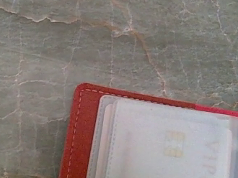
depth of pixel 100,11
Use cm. Approximately 14.7 cm
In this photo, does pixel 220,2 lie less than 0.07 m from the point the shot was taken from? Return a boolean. False
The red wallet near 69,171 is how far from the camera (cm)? Approximately 12.6 cm
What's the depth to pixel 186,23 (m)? Approximately 0.155 m
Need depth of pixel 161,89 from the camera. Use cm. Approximately 14.6 cm
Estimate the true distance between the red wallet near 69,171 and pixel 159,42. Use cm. Approximately 7.8 cm
